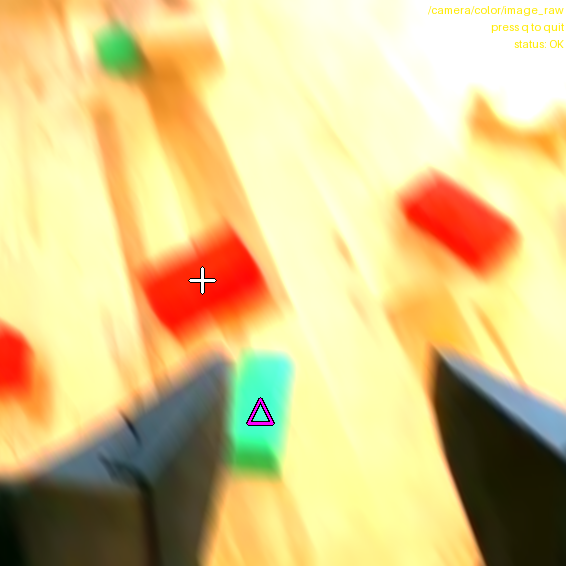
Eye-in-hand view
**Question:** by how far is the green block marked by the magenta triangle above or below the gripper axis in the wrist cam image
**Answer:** Nudge it 88 mm down.

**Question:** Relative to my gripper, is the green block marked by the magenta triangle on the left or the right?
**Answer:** Easy: left.

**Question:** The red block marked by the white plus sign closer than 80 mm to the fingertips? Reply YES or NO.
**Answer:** NO.

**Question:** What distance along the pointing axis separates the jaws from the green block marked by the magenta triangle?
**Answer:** Approximately 114 mm.

